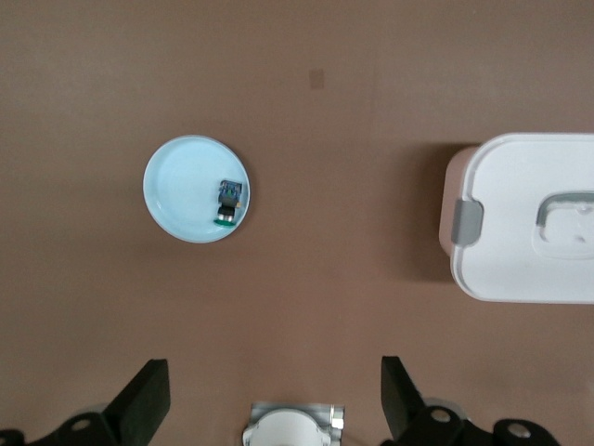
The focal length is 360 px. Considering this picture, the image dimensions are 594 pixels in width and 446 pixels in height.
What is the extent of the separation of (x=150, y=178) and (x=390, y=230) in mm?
433

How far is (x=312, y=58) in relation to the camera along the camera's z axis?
22.70 inches

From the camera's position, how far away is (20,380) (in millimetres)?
750

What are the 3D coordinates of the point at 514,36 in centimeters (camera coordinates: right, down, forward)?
(34.0, -30.1, 56.5)

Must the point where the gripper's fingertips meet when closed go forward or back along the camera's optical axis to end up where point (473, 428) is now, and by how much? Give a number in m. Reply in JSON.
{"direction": "back", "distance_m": 0.059}

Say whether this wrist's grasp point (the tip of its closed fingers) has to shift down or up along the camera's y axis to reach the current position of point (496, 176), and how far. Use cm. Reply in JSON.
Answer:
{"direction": "up", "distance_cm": 12.9}

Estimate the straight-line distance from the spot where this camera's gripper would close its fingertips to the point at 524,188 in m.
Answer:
0.449

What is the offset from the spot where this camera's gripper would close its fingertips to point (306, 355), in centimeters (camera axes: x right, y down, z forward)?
(2.4, 19.7, 56.1)

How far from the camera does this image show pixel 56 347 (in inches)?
28.64

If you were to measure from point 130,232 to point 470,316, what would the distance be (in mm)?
666

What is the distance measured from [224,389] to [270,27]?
69.1 centimetres

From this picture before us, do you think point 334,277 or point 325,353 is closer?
point 334,277

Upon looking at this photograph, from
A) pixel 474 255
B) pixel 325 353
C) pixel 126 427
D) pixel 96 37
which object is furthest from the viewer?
pixel 325 353

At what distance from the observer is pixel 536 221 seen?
48.6 centimetres

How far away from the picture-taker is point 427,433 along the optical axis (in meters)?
0.096

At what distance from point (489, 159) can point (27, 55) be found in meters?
0.724

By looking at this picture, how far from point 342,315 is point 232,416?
33.4 cm

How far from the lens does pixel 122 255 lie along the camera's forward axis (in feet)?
2.204

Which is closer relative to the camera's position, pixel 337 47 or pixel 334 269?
pixel 337 47

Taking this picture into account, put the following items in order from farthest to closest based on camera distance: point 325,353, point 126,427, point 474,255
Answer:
point 325,353
point 474,255
point 126,427

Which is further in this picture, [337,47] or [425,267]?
[425,267]

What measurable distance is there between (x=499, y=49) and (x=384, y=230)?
13.57 inches

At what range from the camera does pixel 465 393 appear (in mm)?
745

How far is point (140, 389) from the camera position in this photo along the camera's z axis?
12.3 cm

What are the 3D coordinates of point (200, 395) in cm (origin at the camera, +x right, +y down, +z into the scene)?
(-21.1, 35.5, 75.4)

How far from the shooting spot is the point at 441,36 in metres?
0.566

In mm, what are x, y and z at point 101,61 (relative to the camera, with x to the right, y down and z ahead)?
(-323, -269, 581)
